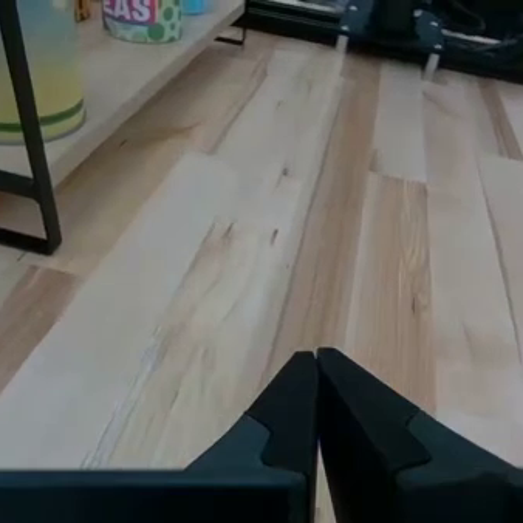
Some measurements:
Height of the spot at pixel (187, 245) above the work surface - 0.00 m
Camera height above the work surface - 0.18 m
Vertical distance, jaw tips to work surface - 0.09 m
